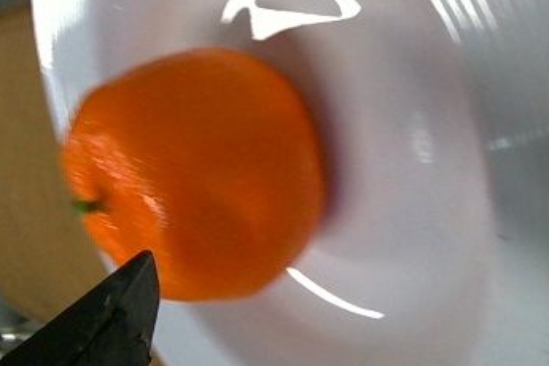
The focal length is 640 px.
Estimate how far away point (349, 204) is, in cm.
18.2
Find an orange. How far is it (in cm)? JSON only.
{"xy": [194, 156], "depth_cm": 15.4}
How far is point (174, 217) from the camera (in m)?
0.151
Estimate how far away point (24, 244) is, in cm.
40.9
